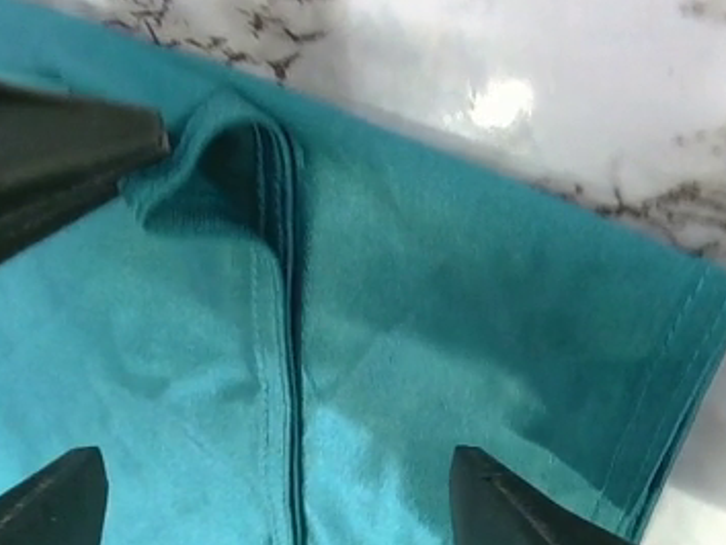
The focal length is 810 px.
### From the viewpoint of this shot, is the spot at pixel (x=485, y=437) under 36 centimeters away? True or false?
true

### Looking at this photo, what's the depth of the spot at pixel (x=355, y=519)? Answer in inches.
approximately 7.8 inches

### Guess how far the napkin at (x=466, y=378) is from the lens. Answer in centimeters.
approximately 16.1 centimeters

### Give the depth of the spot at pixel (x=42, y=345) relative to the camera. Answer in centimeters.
approximately 24.3 centimeters

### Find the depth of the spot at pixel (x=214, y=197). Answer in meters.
approximately 0.167 meters

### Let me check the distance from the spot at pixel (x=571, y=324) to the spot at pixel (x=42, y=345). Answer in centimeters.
approximately 17.0 centimeters

